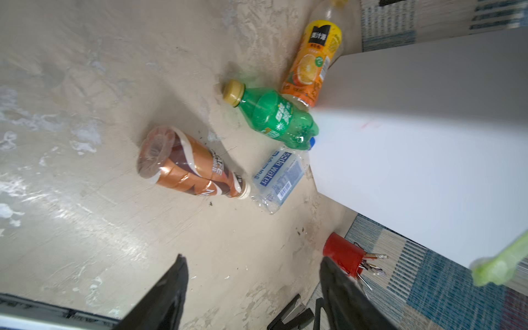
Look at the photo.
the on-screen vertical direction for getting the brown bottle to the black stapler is down
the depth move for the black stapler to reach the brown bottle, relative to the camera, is closer
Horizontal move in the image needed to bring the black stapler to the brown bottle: left.
